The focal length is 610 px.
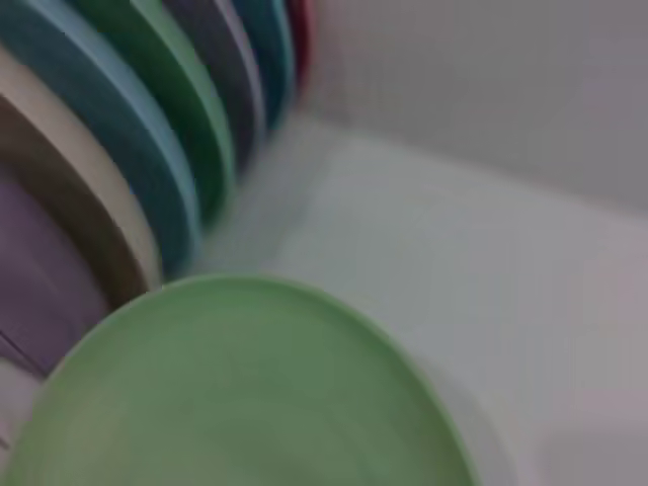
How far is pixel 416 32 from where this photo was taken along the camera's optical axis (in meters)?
0.382

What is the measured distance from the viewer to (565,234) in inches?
14.89

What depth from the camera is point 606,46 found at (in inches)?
13.45

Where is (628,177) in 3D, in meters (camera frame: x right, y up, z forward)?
(0.189, 0.042, 0.393)

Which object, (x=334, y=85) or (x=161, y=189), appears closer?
(x=161, y=189)

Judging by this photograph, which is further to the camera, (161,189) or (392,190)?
(392,190)

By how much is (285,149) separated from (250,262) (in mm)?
94

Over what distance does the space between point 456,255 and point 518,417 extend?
0.334 feet

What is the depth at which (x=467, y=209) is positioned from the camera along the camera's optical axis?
39.3cm

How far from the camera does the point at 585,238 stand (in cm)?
37.6

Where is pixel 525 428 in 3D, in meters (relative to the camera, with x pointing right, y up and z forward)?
(0.100, -0.094, 0.316)

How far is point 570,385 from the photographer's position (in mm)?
327

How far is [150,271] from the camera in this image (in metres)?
0.265

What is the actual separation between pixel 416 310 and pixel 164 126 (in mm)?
175

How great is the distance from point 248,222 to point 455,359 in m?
0.157

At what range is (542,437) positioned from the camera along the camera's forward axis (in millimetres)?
313

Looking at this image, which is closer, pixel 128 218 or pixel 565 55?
pixel 128 218

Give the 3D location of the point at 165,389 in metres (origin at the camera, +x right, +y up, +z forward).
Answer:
(-0.072, -0.063, 0.267)

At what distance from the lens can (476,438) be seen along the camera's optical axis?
0.314 metres

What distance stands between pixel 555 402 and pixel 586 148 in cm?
16.6

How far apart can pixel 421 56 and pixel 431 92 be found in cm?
2.7
